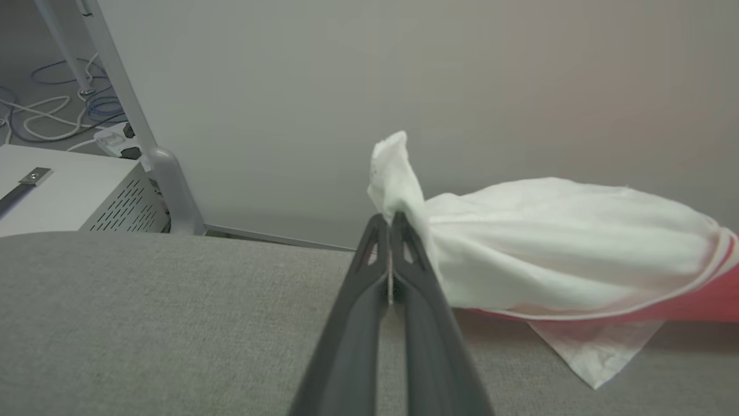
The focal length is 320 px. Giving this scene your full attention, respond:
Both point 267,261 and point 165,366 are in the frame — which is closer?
point 165,366

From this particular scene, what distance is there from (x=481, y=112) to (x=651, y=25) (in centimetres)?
16.1

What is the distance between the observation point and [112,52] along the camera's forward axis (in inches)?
14.11

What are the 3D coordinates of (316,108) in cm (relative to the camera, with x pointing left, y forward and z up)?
(6.2, 37.1, 11.7)

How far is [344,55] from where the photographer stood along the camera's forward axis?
323mm

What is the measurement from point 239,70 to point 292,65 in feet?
0.208

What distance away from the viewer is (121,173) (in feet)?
1.778

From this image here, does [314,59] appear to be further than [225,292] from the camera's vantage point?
Yes

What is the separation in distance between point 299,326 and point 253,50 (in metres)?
0.288

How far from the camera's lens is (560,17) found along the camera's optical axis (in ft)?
0.881

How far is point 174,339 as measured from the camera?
176 mm

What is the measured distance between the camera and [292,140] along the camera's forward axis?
1.345 ft

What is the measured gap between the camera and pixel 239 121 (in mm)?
403

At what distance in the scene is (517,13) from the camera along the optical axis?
0.893 ft

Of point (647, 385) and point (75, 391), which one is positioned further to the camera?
point (647, 385)

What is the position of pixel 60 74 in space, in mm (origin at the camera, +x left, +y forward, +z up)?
(1068, 1066, 462)

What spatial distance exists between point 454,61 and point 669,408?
0.312 m

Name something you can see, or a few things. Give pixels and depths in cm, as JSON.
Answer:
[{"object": "pale perforated box", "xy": [59, 193], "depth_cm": 49.0}, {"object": "white metal leg", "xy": [125, 95], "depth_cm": 39.9}]
